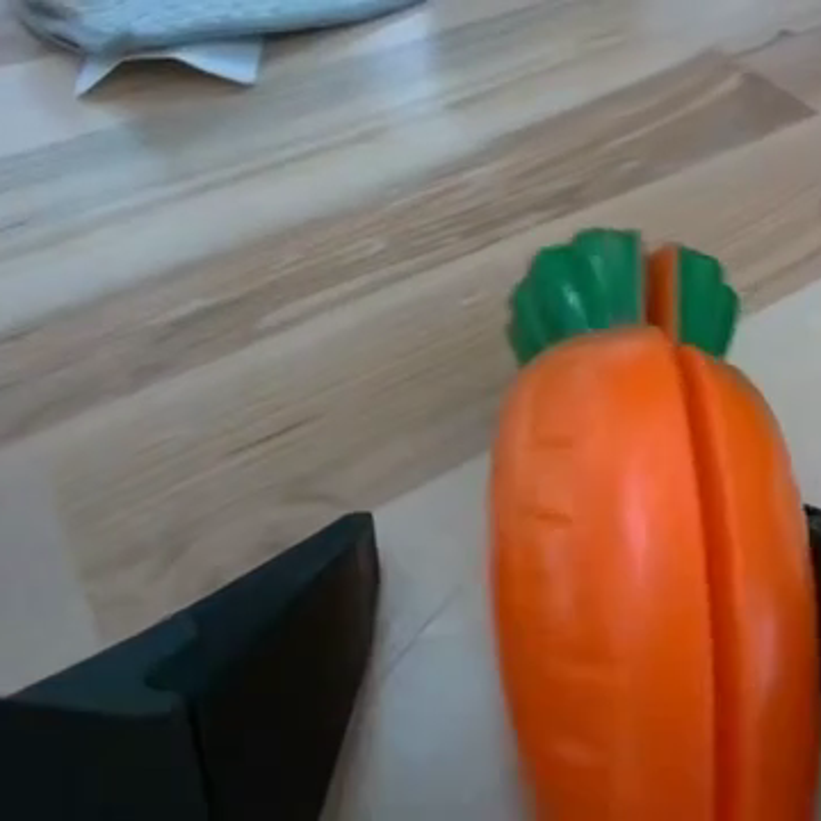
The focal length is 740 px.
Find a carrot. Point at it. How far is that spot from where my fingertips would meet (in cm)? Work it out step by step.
Where the fingertips would meet: at (575, 546), depth ≈ 11.0 cm
Carrot: at (648, 550), depth ≈ 7.9 cm
Ahead = object depth − fingertip depth = 7.9 − 11.0 = -3.1 cm
Right of the fingertips ≈ 0.5 cm
Down from the fingertips ≈ -0.5 cm
Total distance = √(ahead² + right² + down²) = √((-3.1)² + 0.5² + (-0.5)²) = 3.2 cm
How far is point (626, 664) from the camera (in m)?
0.077
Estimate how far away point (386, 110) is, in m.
0.185
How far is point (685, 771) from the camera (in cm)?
7.4
